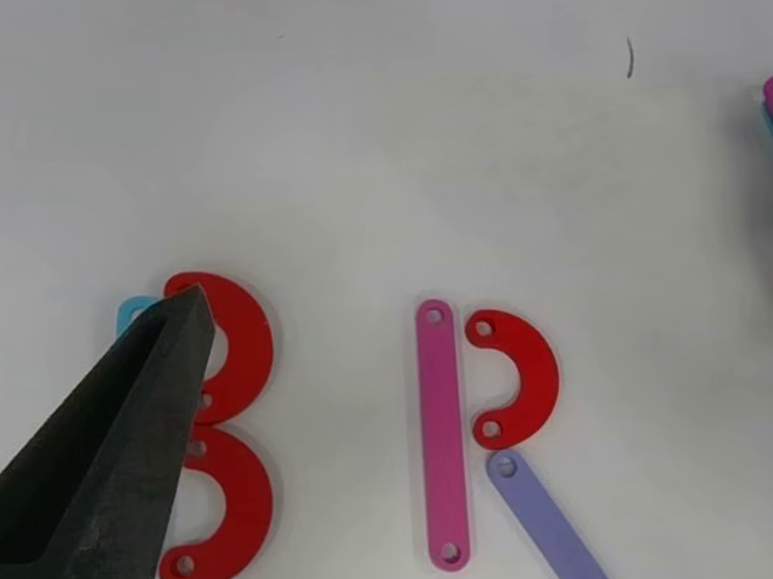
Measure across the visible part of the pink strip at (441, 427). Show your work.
Actual size ≈ 13.0 cm
Edges: (434, 299), (450, 571)
Size in pixels = √((450 - 434)² + (571 - 299)²) = 272 px
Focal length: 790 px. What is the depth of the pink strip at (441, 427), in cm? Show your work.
Depth = focal length · actual size / size in pixels = 790 · 13.0 / 272 = 37.8 cm
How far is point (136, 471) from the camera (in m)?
0.092
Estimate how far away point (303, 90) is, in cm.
41.2
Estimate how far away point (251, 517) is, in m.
0.346
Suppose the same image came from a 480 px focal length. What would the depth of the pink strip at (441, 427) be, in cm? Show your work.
Depth = focal length · actual size / size in pixels = 480 · 13.0 / 272 = 22.9 cm
